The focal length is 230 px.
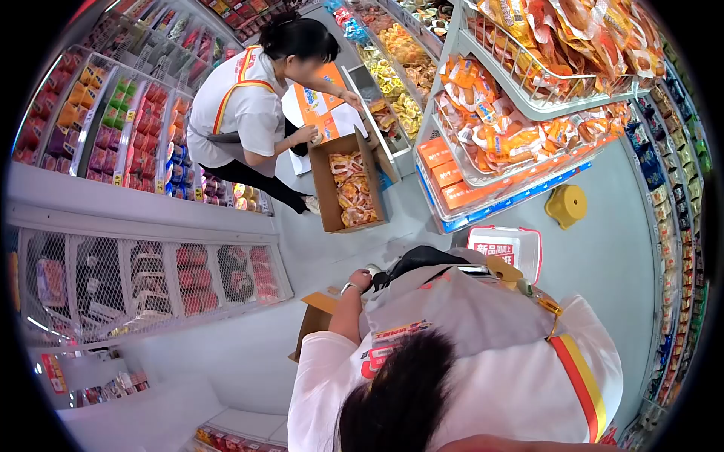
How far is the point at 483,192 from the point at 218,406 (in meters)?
3.560

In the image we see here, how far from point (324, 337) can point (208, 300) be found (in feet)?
2.743

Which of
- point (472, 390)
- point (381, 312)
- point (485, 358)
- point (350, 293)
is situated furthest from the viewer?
point (350, 293)

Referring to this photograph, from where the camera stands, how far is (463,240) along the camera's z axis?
53.48 inches

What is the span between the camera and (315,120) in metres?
1.600

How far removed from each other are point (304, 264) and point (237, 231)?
0.536 m

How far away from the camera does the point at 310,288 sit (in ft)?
5.162

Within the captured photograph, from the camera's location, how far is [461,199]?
696mm

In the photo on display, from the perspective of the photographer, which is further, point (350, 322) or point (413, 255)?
point (413, 255)

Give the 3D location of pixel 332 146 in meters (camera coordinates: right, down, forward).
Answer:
(-0.206, -0.546, 1.502)

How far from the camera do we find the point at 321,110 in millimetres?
1587

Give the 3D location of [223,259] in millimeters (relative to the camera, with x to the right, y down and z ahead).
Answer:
(-762, 178, 1096)

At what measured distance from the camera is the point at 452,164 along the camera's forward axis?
2.417 feet

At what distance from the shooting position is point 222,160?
0.865 metres

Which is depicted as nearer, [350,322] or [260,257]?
[350,322]

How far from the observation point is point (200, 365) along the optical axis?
157.8cm

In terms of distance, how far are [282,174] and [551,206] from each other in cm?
186.9

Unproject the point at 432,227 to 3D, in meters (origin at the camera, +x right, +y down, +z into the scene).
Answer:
(0.439, 0.002, 1.428)

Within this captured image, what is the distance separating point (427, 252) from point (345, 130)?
1271 millimetres

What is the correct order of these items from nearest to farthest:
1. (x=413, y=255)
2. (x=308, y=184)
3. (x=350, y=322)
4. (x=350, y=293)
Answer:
(x=350, y=322), (x=413, y=255), (x=350, y=293), (x=308, y=184)

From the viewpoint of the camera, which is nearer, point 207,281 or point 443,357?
point 443,357

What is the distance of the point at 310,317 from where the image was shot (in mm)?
1122

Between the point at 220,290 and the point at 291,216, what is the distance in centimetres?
79.0
